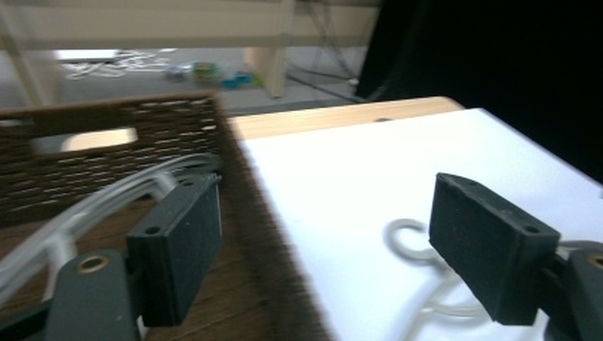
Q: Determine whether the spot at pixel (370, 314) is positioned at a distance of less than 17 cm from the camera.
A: no
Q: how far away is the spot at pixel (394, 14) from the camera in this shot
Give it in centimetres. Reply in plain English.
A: The camera sees the spot at pixel (394, 14) at a depth of 135.5 cm.
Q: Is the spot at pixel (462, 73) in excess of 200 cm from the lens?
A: no
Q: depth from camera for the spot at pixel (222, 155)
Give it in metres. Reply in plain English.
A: In this image, the depth of the spot at pixel (222, 155) is roughly 0.335 m.
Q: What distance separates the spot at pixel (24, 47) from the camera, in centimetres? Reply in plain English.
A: The camera is separated from the spot at pixel (24, 47) by 127.3 cm.
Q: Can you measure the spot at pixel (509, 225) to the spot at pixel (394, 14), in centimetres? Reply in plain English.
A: The 3D distance between the spot at pixel (509, 225) and the spot at pixel (394, 14) comes to 150.9 cm.
